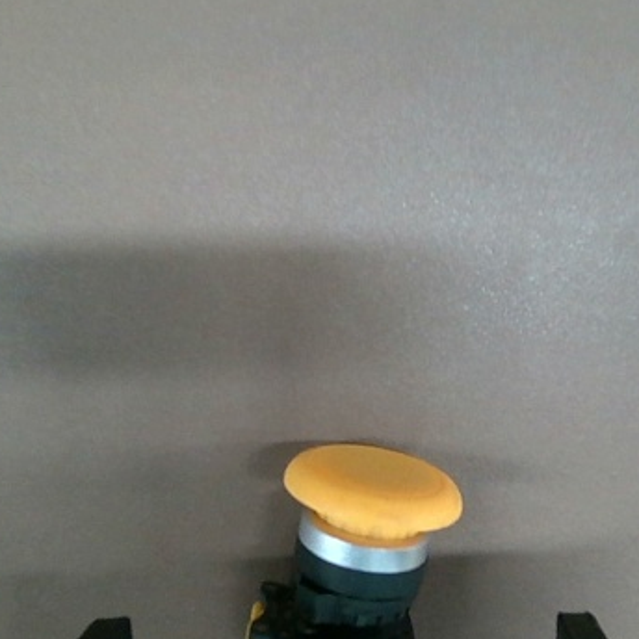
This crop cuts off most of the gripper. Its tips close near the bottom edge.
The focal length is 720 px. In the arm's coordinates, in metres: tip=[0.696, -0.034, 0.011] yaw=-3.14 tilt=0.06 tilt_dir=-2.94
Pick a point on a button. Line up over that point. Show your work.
Button: pixel (346, 615)
Spot straight below the gripper: (345, 628)
Offset right in the image ≈ 0.000 m
Offset up in the image ≈ 0.006 m
Image right, in the arm's axes = (cos(yaw), sin(yaw)) = (cos(-3.14), sin(-3.14)) = (-1.000, -0.002)
Image up, in the arm's axes = (-sin(yaw), cos(yaw)) = (0.002, -1.000)
Move = offset right × image right + offset up × image up = 0.000 × (-1.000, -0.002) + 0.006 × (0.002, -1.000) = (0.000, -0.006) m
Target = tip + move = (0.696, -0.034) + (0.000, -0.006) = (0.696, -0.040) m
Distance to move = √(0.000² + (-0.006)²) = 0.006 m
Already lined up (within 0.02 m)? 0.006 < 0.02, so yes
